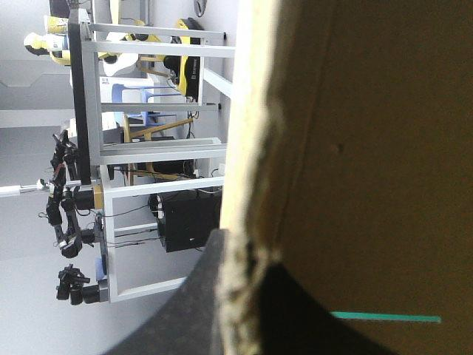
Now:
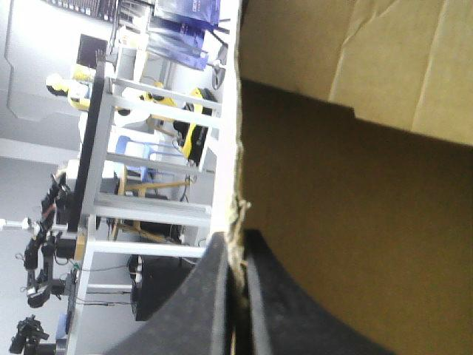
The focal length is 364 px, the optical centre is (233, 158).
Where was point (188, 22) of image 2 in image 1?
out of view
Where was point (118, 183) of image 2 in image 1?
[122, 132]
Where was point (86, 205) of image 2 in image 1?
[93, 157]
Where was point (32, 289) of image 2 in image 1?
[63, 242]
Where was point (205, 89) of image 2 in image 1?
[189, 19]
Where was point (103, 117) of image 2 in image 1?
[88, 67]
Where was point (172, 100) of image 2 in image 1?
[157, 36]
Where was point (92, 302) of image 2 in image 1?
[123, 244]
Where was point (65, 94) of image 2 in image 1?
[47, 51]
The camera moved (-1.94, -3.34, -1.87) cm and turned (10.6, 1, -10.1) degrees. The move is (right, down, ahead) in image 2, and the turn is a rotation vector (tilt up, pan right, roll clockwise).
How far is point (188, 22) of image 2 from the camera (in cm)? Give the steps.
Same point in image 1: out of view, so can't triangulate
Depth ≈ 234.4 cm
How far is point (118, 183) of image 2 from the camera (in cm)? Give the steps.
Same point in image 1: (122, 132)
Lens distortion: small
Corrected for the turn = (122, 132) rotated by (-10.6, -1, 10.1) degrees = (116, 179)
Disparity in y = 179 - 183 = -4 px, too small to triangulate
Depth ≈ 356.1 cm
